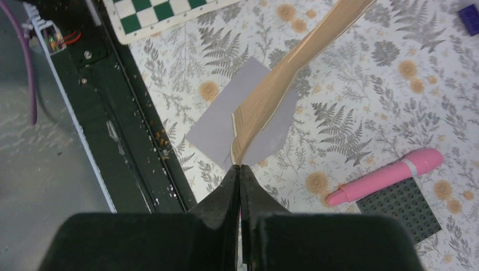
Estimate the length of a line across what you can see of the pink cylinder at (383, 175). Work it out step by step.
Physical span ≈ 23.2 cm
Edge pixels: (327, 197), (441, 153)
Span in pixels = √((441 - 327)² + (197 - 153)²) = 122 px
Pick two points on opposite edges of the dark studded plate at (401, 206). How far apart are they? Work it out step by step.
Physical span ≈ 12.4 cm
Edge pixels: (383, 189), (414, 243)
Span in pixels = √((414 - 383)² + (243 - 189)²) = 62 px
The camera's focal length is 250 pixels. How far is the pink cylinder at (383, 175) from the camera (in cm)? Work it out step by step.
Depth = focal length · physical span / span in pixels = 250 · 23.2 / 122 = 47.5 cm
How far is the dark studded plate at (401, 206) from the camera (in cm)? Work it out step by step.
Depth = focal length · physical span / span in pixels = 250 · 12.4 / 62 = 50.0 cm
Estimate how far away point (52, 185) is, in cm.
48.0
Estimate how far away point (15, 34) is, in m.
0.504
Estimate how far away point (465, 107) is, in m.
0.516
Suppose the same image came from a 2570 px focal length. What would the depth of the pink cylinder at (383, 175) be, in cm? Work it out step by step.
Depth = focal length · physical span / span in pixels = 2570 · 23.2 / 122 = 488.7 cm
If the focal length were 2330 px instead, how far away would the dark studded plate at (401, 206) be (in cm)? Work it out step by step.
Depth = focal length · physical span / span in pixels = 2330 · 12.4 / 62 = 466.0 cm
